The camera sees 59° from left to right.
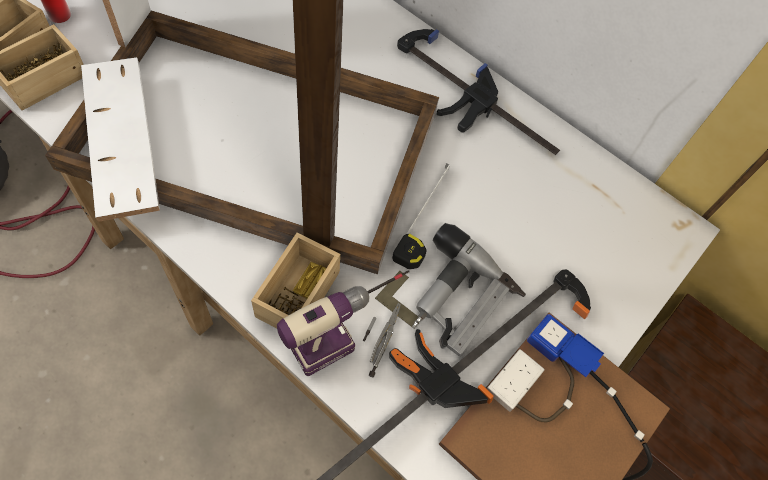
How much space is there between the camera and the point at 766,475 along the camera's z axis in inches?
59.94

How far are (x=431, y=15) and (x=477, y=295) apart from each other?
780 mm

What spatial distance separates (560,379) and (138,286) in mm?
1537

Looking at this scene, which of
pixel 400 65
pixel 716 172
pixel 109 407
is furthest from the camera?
pixel 109 407

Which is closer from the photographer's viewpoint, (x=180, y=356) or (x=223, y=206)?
(x=223, y=206)

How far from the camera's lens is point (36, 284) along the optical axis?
2286mm

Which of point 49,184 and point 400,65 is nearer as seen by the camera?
point 400,65

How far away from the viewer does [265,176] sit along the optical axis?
152.5cm

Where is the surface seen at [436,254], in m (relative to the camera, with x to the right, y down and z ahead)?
(0.113, 0.031, 1.467)

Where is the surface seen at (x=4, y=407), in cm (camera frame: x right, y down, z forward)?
(-116.4, 51.4, 209.1)

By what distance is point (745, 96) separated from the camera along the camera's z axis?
1302 millimetres

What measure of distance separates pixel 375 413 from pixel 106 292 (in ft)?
4.47

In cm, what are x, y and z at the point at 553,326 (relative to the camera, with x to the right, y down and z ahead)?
(33.2, 17.0, 133.6)

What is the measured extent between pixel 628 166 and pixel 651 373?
494 millimetres

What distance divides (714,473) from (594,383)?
44.0 centimetres

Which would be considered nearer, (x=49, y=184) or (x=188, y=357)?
(x=188, y=357)

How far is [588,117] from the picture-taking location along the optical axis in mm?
1625

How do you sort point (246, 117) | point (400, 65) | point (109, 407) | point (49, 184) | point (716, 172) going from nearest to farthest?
point (716, 172), point (246, 117), point (400, 65), point (109, 407), point (49, 184)

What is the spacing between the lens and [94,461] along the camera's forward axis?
2.04 metres

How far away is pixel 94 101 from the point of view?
58.79 inches

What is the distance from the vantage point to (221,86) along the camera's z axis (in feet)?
5.36

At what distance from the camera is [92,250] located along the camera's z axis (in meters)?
2.36

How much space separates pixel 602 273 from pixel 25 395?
1.76m
